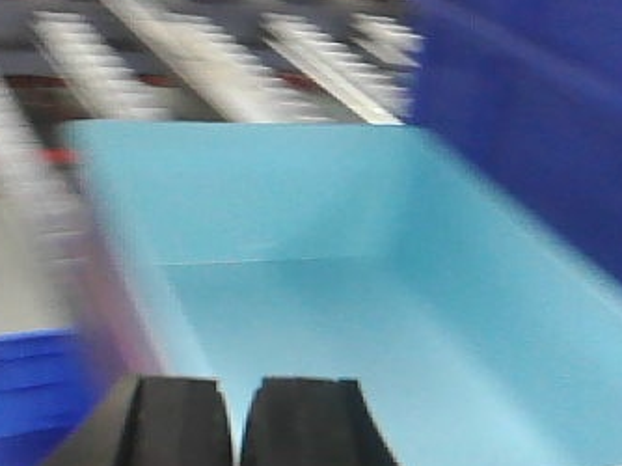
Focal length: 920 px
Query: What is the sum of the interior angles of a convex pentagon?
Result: 540 degrees
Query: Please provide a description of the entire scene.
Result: The photograph looks into an empty, light blue container with plain walls, with two dark gripper fingers visible at the bottom edge. Dark blue surfaces appear at the right and lower left, and pale, ridged strips run across the blurred background. The image is noticeably out of focus.
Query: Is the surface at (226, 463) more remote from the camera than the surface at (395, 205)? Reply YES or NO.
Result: NO
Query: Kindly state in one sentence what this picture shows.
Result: The picture shows a blurry view of a gripper's two dark fingers positioned at an empty, light blue open container.
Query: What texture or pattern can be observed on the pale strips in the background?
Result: The pale strips bear a row of repeated ridges or notches.
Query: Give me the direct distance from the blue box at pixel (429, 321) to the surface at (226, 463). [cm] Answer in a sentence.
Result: It comes to 53.1 cm.
